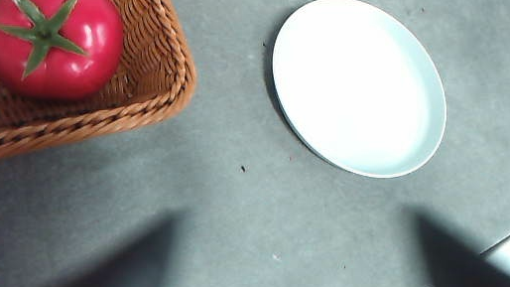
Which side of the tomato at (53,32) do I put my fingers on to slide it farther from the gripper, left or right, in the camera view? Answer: right
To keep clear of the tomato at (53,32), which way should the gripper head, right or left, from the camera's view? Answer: right
